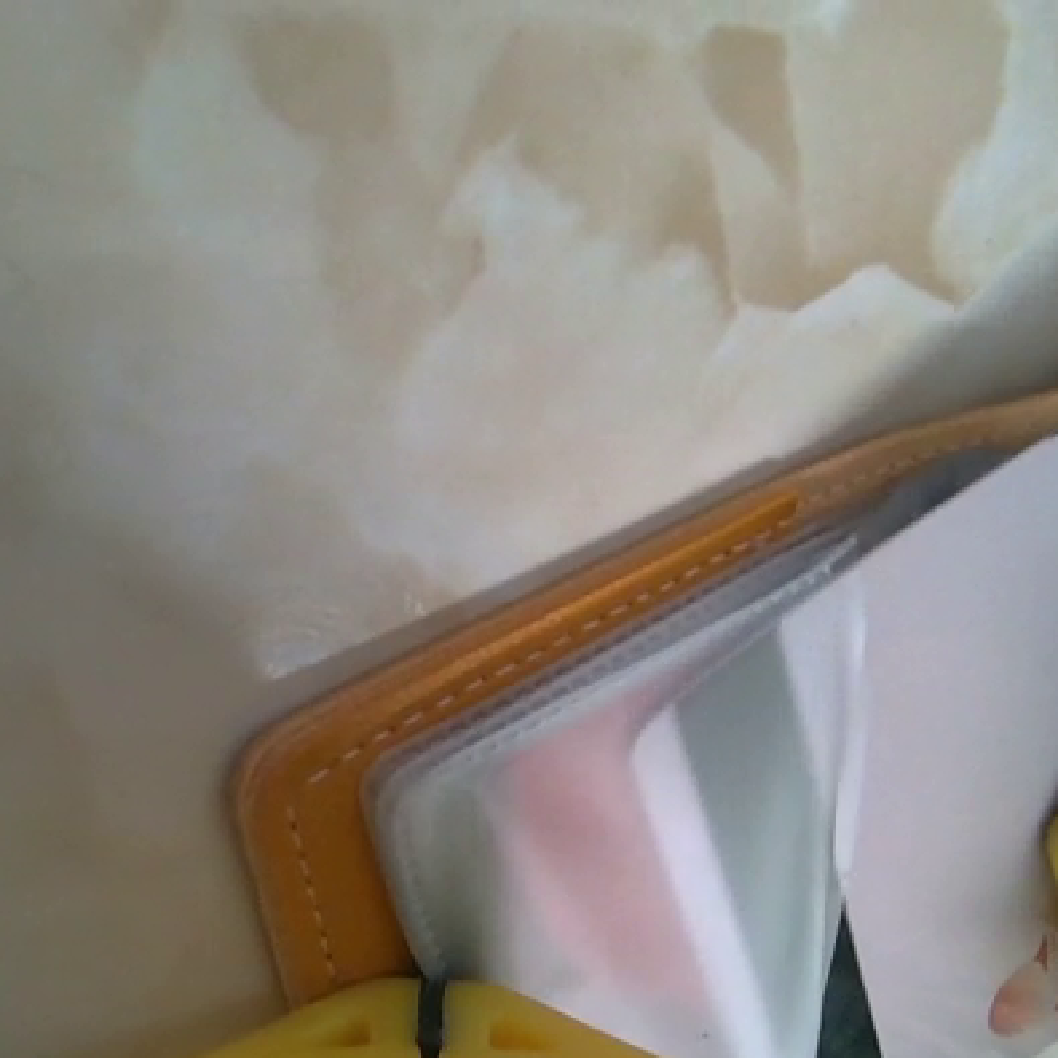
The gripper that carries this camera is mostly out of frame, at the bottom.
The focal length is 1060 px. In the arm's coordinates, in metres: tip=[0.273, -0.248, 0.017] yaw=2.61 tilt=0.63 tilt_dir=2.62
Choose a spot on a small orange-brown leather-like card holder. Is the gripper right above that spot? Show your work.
Small orange-brown leather-like card holder: at (312, 853)
Where the gripper would land: (401, 1006)
Gap right in the image: about -0.010 m
Gap up in the image: about 0.023 m
Image right, in the arm's axes = (cos(yaw), sin(yaw)) = (cos(2.61), sin(2.61)) = (-0.862, 0.507)
Image up, in the arm's axes = (-sin(yaw), cos(yaw)) = (-0.507, -0.862)
Move = gap right * image right + gap up * image up = -0.010 * (-0.862, 0.507) + 0.023 * (-0.507, -0.862) = (-0.003, -0.025) m
New position = tip + move = (0.273, -0.248) + (-0.003, -0.025) = (0.270, -0.273) m
Length of the move = sqrt((-0.003)^2 + (-0.025)^2) = 0.025 m
Lined up (within 0.02 m)? 0.025 >= 0.02, so no
